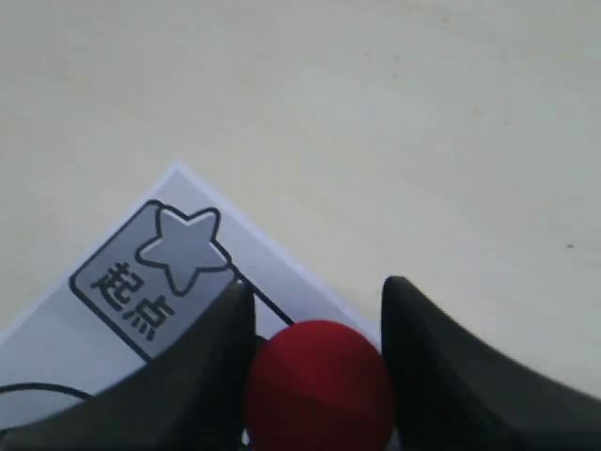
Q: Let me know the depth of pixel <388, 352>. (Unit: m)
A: about 0.111 meters
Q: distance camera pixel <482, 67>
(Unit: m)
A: about 0.223 meters
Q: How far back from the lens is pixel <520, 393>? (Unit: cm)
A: about 6.4 centimeters
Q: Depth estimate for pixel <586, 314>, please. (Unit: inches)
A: about 7.6 inches
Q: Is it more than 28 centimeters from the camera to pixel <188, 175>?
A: no
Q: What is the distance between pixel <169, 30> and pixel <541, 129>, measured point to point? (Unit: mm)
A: about 181 millimeters
